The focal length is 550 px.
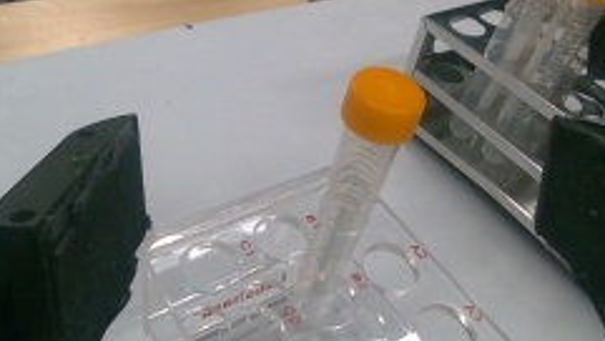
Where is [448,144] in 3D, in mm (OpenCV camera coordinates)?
(80, -15, 301)

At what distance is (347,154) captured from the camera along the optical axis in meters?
0.15

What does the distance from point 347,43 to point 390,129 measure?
0.26 m

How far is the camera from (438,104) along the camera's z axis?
30.9 centimetres

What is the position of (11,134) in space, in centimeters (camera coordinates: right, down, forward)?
(-14.8, -1.9, 27.1)

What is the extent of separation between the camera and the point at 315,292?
159 millimetres

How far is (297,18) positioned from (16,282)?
362 millimetres

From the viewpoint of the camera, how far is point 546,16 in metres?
0.24

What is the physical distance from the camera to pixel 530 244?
0.921 ft

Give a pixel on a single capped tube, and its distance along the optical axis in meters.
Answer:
[357,189], 0.159 meters

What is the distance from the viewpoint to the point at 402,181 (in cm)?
29.7

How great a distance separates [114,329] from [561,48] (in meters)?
0.22

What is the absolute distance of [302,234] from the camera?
170 millimetres

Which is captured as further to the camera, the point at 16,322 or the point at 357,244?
the point at 357,244

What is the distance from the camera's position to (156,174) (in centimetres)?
27.0

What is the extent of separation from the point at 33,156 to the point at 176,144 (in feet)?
0.23

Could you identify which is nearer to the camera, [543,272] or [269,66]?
[543,272]

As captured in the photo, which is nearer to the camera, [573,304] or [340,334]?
[340,334]
